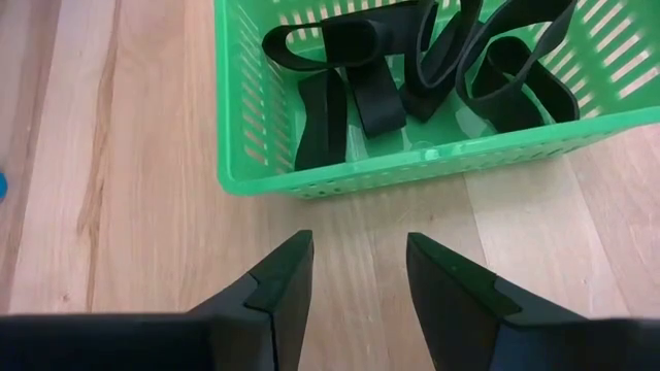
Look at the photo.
The in-plane displacement between the gripper axis and the green basket at column 603, row 61 amounts to 9.3 cm right and 5.6 cm up.
Relative to the camera, the green basket at column 603, row 61 sits at a depth of 12.6 cm.
